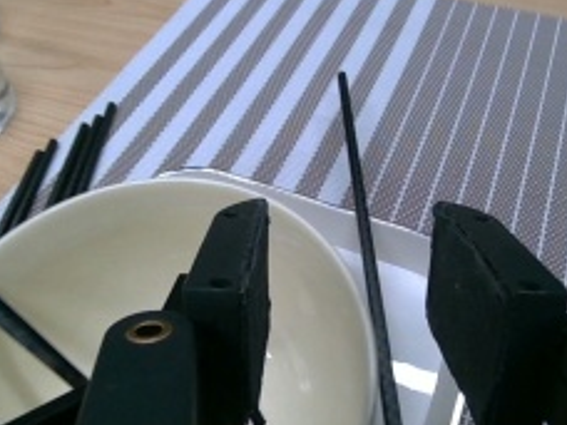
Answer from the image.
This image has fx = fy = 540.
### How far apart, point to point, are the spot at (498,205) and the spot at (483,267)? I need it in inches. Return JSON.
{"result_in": 7.1}

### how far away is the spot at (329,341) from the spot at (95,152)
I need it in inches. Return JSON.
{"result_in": 6.7}

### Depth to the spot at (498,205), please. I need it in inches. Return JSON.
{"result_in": 9.6}

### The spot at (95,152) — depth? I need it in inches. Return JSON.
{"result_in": 10.8}

